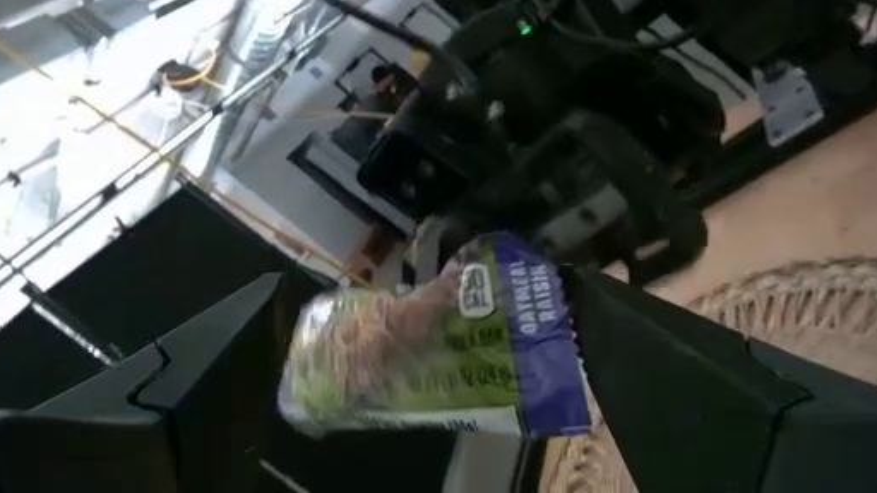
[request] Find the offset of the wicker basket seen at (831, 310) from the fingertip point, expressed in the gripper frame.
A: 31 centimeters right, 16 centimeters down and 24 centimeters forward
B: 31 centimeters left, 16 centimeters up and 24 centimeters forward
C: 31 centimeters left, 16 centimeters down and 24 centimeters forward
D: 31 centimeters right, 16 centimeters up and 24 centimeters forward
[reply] A
